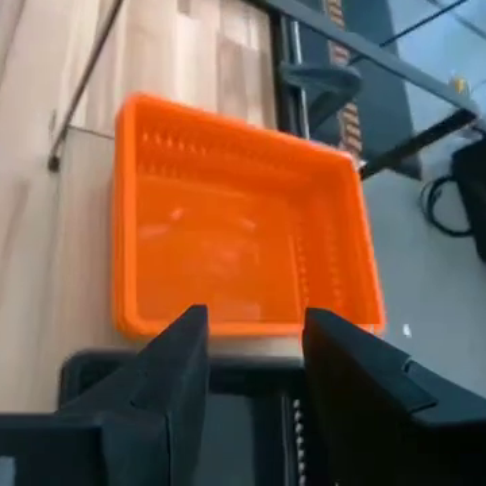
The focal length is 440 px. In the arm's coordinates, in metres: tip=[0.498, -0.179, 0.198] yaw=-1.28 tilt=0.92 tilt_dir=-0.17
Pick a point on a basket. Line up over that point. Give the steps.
Basket: pixel (242, 235)
Spot straight below the gripper: (72, 393)
Offset right in the picture ≈ 0.084 m
Offset up in the picture ≈ 0.102 m
Picture right, in the arm's axes = (cos(yaw), sin(yaw)) = (cos(-1.28), sin(-1.28)) = (0.287, -0.958)
Picture up, in the arm's axes = (-sin(yaw), cos(yaw)) = (0.958, 0.287)
Move = offset right * picture right + offset up * picture up = 0.084 * (0.287, -0.958) + 0.102 * (0.958, 0.287) = (0.122, -0.051) m
Goal = tip + move = (0.498, -0.179) + (0.122, -0.051) = (0.620, -0.230) m
Length of the move = sqrt(0.122^2 + (-0.051)^2) = 0.132 m
Lined up to begin with (within 0.02 m)? 0.132 >= 0.02, so no
